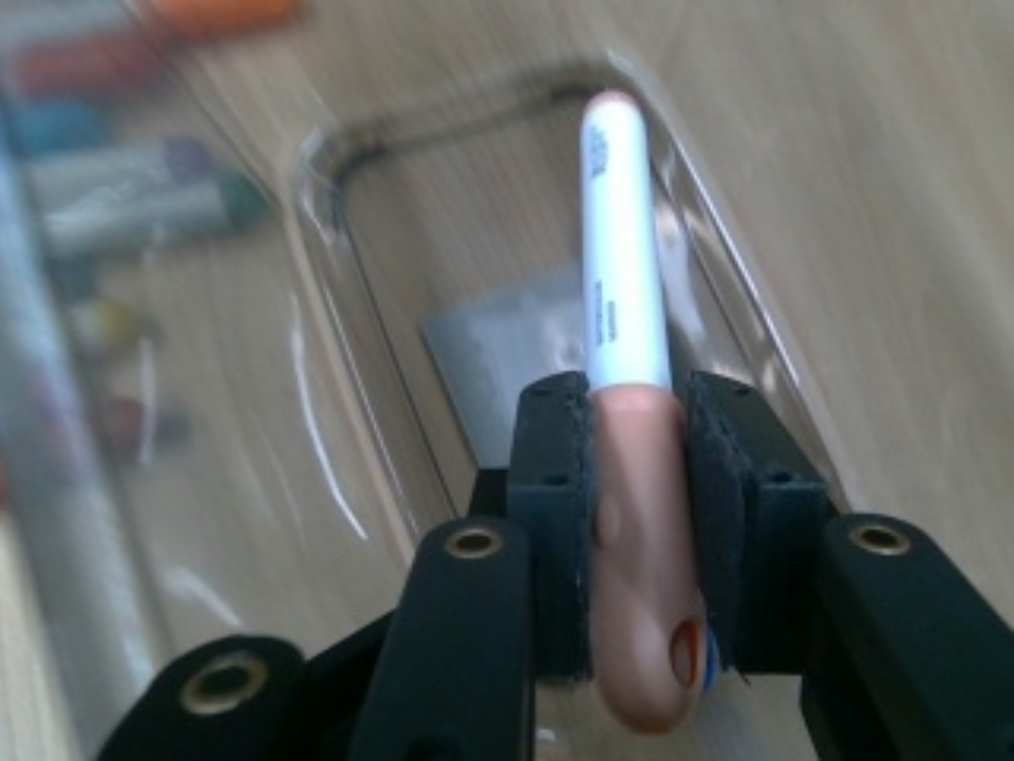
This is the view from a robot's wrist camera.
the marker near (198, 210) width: 1.5 centimetres
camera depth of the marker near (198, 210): 20.6 centimetres
